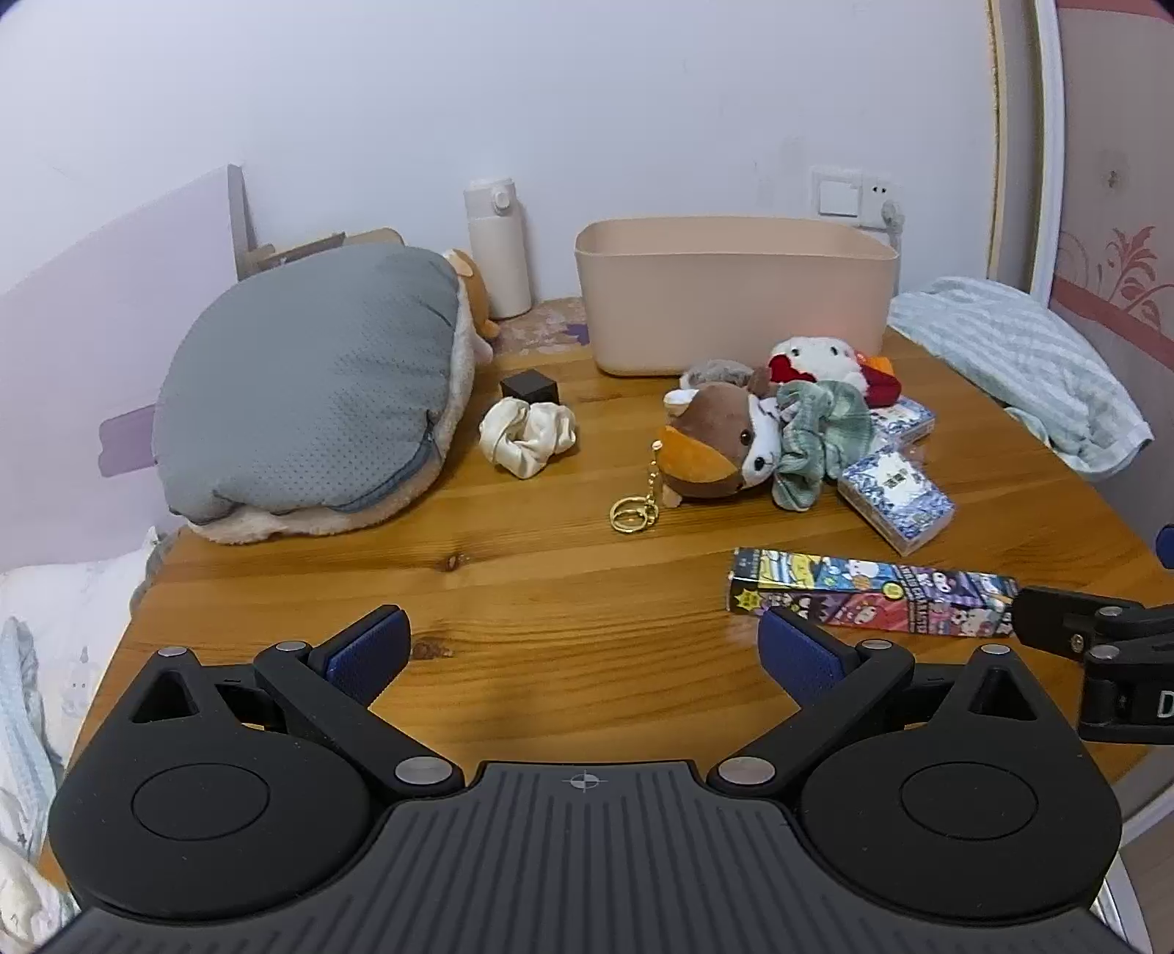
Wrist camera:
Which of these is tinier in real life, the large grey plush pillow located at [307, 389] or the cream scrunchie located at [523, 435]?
the cream scrunchie

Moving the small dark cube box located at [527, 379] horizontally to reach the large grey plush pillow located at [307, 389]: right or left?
left

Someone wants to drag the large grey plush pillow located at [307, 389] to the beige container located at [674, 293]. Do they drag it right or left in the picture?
right

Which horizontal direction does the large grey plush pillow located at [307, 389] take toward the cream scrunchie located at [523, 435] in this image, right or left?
right

